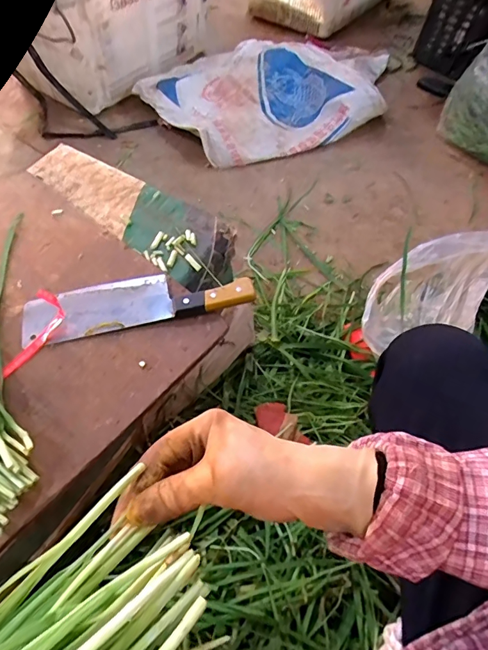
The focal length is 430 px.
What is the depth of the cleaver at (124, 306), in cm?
50.8
